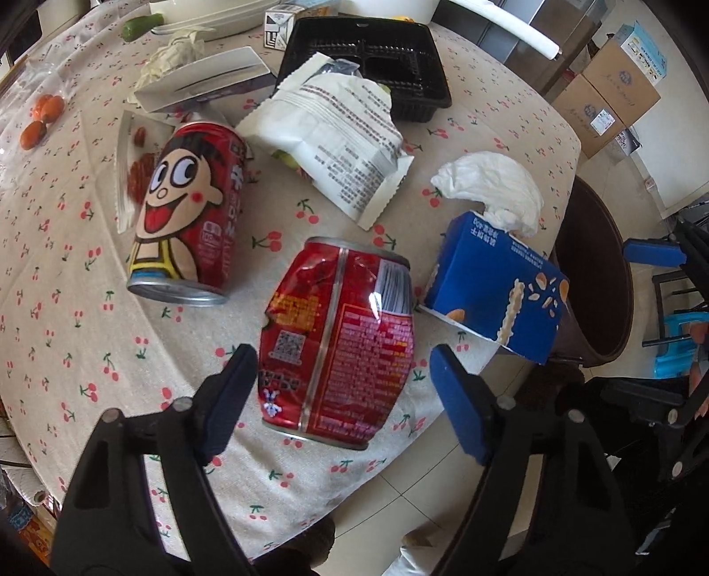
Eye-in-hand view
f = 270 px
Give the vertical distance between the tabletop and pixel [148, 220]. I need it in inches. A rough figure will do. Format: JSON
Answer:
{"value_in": 2}
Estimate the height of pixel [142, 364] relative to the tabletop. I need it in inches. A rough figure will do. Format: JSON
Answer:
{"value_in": 0}
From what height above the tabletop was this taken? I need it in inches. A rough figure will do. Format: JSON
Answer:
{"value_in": 5}
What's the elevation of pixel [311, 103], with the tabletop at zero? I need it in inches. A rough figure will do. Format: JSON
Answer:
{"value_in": 2}
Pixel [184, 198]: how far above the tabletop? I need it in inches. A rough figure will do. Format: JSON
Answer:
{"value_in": 2}
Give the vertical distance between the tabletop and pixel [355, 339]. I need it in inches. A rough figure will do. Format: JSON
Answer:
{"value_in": 1}
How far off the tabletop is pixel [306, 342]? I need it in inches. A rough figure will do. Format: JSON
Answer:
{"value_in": 1}
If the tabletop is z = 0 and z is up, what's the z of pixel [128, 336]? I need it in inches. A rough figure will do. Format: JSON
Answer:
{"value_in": 0}
